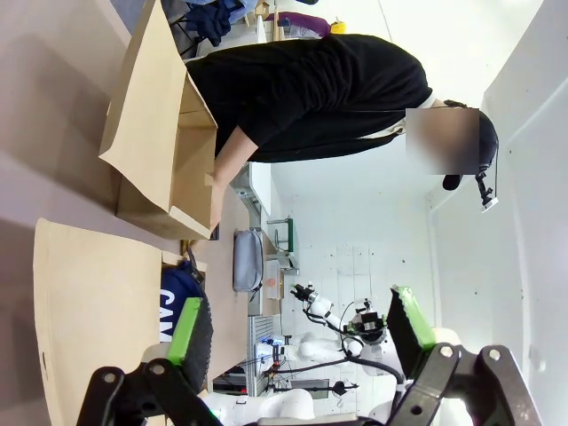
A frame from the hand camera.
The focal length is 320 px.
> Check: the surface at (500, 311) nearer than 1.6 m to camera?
no
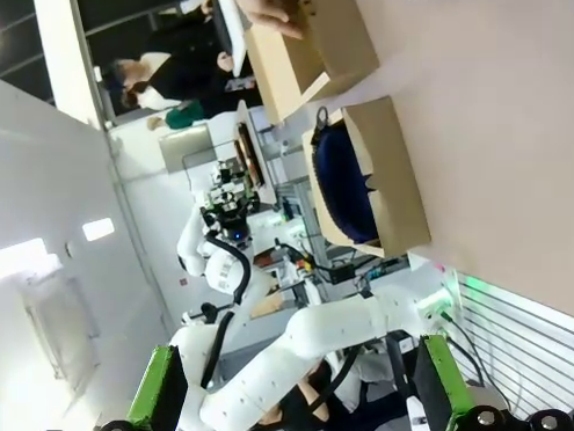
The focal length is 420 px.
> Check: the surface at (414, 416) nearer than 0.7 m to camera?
no
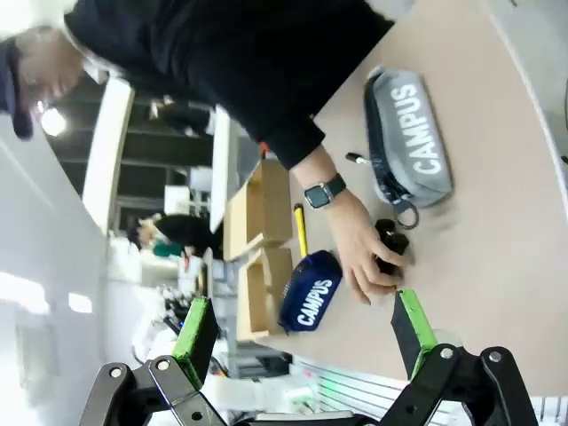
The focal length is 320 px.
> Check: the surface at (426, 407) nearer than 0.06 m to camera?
no
